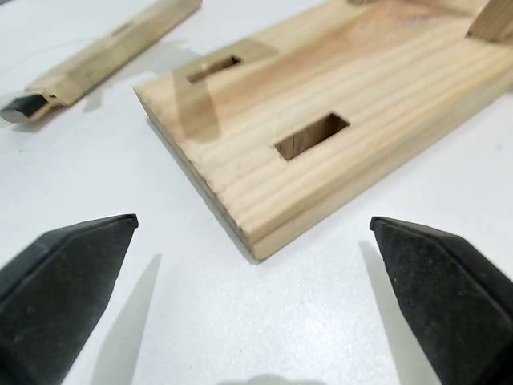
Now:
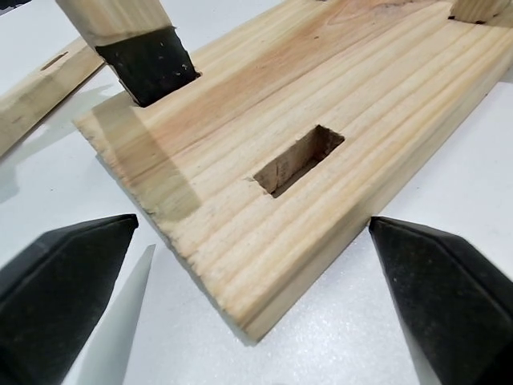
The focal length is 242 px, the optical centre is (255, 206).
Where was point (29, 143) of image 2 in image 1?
[92, 93]
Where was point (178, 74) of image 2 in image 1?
moved
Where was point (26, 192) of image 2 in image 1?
[90, 132]
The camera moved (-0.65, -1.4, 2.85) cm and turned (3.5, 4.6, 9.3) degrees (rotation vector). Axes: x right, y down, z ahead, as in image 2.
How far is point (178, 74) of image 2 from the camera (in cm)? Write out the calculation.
In image 1: it moved, so can't triangulate
Estimated depth ~ 12.8 cm
